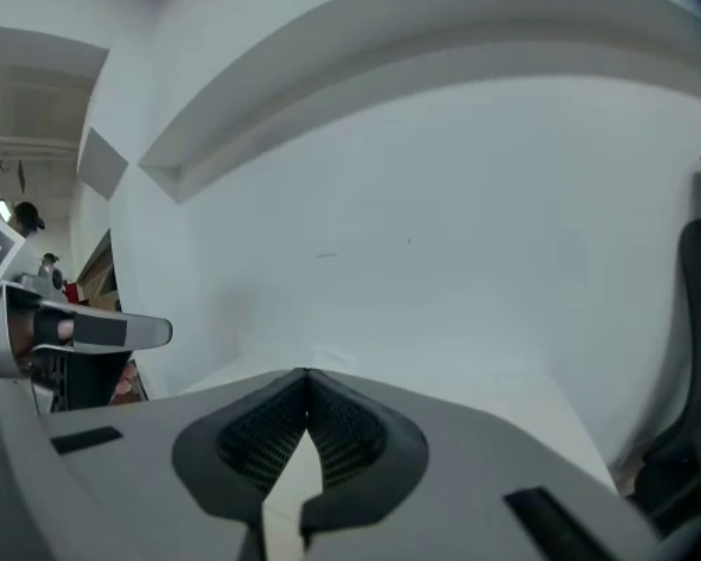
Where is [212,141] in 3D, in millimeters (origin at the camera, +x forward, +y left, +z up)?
(503, 434, 452)

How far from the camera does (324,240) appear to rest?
0.453m

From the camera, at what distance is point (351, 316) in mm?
465

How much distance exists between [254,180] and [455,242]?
0.499 meters

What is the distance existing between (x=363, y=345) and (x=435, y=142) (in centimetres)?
44.2

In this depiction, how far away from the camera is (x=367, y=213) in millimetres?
414

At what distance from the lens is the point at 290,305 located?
51.3 cm

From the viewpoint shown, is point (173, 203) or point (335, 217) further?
point (173, 203)

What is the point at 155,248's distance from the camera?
539mm

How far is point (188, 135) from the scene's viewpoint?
434 millimetres

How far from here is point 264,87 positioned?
36.4 cm

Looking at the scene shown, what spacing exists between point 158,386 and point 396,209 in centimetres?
101.1

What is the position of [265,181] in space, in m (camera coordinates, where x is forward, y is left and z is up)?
(0.472, 0.212, 0.253)

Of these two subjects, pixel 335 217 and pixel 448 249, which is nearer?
pixel 448 249

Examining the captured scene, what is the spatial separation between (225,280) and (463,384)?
2.237ft

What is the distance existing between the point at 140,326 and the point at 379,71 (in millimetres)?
586

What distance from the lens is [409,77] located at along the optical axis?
32.4 centimetres

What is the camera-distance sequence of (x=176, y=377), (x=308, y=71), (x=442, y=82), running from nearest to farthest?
(x=442, y=82), (x=308, y=71), (x=176, y=377)

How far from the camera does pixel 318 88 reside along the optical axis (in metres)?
0.381

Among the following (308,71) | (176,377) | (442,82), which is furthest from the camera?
(176,377)

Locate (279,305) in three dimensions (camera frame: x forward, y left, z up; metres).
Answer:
(0.525, 0.183, -0.067)

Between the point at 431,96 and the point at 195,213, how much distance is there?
0.759m
